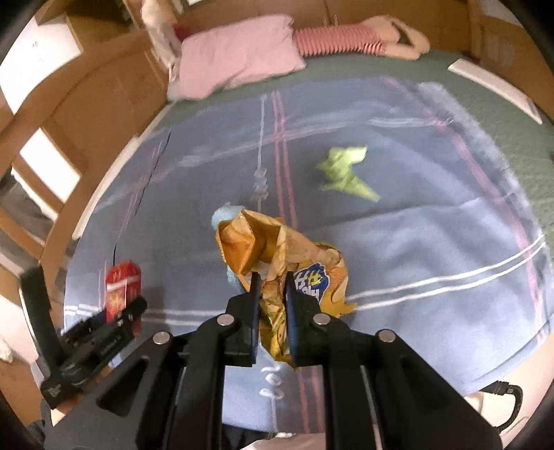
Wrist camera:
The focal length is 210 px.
Q: What distance is the green crumpled wrapper seen at (346, 170) from the camera at? (in centimetres) No need to be exact. Don't use digits.
A: thirty centimetres
Q: Depth check: which is nearer the camera, the crumpled orange snack bag seen at (277, 256) or the spot at pixel (306, 61)?
A: the crumpled orange snack bag seen at (277, 256)
Q: How much distance separates the camera from the spot at pixel (437, 276)? (in centimetres) No need to be exact. Don't use digits.
A: nineteen centimetres
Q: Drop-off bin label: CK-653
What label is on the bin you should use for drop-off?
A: CK-653
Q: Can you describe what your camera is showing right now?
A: My black gripper fingers are in front of a crumpled orange-gold bag on a blue-grey striped bedspread, with a green crumpled item, a red item and some pillows also in view.
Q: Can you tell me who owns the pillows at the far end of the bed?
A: I can't tell who owns the pillows from this picture.
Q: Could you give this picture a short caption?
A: A robot gripper at work over a bed with litter scattered on it.
Q: Given 10 centimetres, is the point seen at (121, 283) nearer the camera than that? Write 1 for yes and 0 for no.
A: 0
